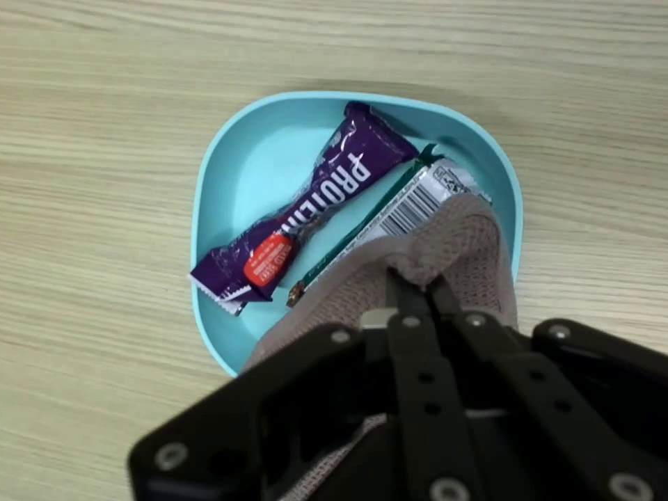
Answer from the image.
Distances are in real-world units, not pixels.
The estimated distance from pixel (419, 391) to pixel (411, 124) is 21.6 cm.
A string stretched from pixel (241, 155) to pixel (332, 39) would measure 8.7 cm.
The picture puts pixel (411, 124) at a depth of 28.4 cm.
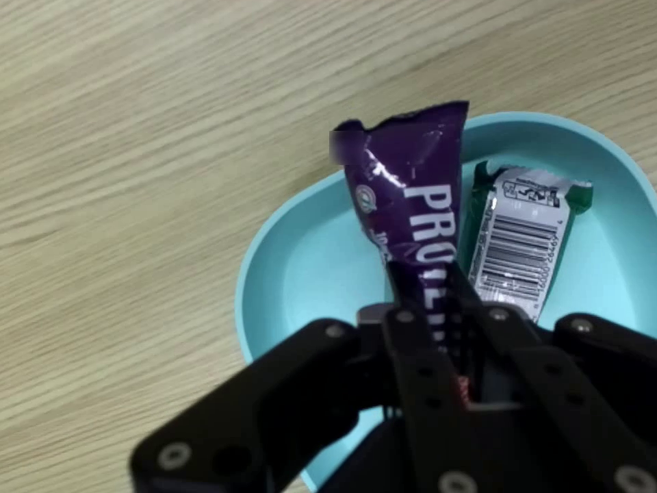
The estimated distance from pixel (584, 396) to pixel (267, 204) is 17.9 cm.
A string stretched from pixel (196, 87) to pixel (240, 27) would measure 3.5 cm.
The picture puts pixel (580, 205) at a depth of 20.5 cm.
